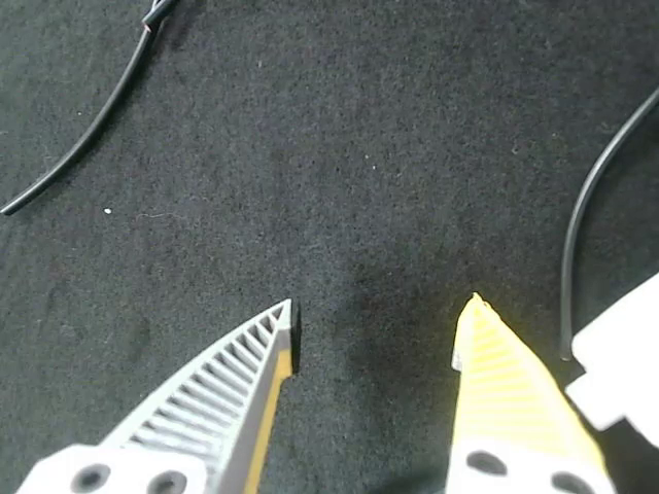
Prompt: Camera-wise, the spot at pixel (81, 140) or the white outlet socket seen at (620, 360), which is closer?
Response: The white outlet socket seen at (620, 360).

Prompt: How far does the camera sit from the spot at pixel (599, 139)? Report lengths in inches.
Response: Roughly 4.9 in.

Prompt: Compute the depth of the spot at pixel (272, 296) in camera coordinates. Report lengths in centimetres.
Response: That's 15.0 cm.

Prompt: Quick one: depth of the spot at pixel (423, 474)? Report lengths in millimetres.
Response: Approximately 131 mm.

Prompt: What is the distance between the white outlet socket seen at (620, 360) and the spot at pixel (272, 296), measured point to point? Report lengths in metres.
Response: About 0.094 m.

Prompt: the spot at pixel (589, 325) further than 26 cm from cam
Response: No.

